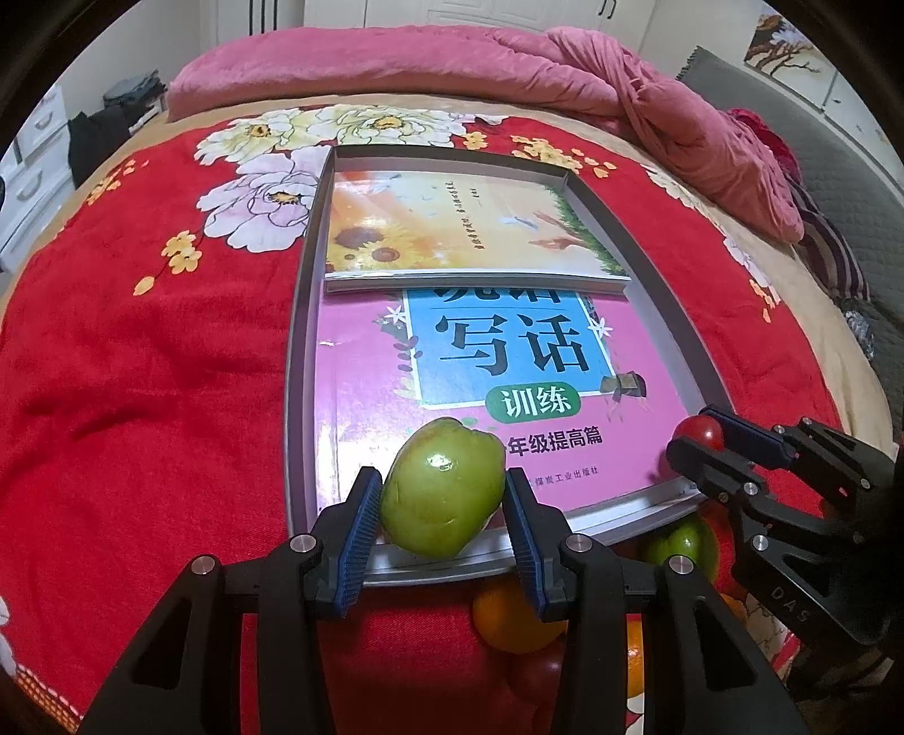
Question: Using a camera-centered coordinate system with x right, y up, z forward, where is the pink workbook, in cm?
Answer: (2.6, -0.1, 16.9)

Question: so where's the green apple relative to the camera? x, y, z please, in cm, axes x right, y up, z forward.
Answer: (-0.1, -3.2, 9.9)

